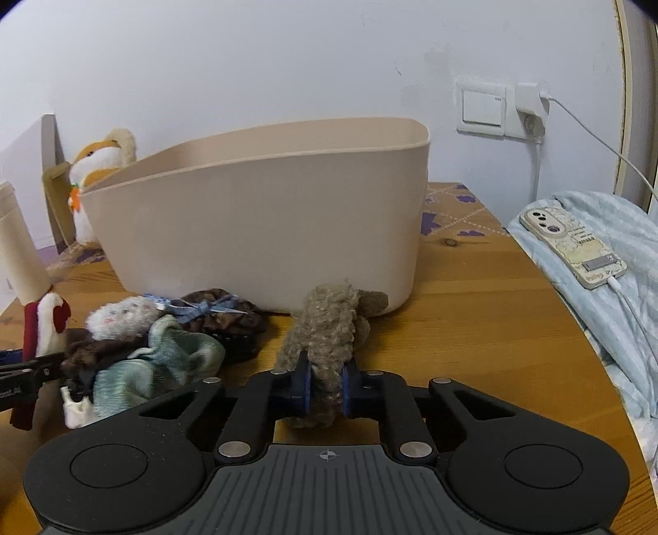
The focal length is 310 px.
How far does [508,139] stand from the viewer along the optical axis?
1.299ft

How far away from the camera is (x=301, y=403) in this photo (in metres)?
0.090

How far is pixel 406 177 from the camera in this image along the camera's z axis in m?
0.143

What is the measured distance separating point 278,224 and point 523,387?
0.560ft

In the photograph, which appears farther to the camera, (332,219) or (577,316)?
(577,316)

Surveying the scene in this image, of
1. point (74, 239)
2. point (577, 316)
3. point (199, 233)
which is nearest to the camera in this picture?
point (199, 233)

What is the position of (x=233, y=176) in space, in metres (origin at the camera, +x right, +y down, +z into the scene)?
(-0.049, -0.057, 0.144)

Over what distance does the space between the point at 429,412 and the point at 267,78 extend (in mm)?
473

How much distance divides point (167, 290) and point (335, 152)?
17.5 cm

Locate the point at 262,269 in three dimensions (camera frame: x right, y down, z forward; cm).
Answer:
(-4.2, -1.1, 18.6)

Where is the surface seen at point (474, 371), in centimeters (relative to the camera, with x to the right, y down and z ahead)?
(8.7, 5.0, 16.5)

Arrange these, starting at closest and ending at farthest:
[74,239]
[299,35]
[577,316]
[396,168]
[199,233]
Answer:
1. [396,168]
2. [199,233]
3. [577,316]
4. [299,35]
5. [74,239]

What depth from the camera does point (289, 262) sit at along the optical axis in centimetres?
17.9

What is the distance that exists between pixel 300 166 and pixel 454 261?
182 millimetres

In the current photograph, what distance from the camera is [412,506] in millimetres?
41

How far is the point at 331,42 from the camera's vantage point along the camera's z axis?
1.108 ft

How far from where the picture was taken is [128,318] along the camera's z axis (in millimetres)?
133

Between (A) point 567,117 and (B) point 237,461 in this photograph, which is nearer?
(B) point 237,461

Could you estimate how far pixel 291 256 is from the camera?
176 millimetres

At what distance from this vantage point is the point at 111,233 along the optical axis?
0.647 ft

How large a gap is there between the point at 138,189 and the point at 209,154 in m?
0.209

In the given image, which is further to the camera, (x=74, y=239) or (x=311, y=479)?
(x=74, y=239)

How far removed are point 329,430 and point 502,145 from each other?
0.489m
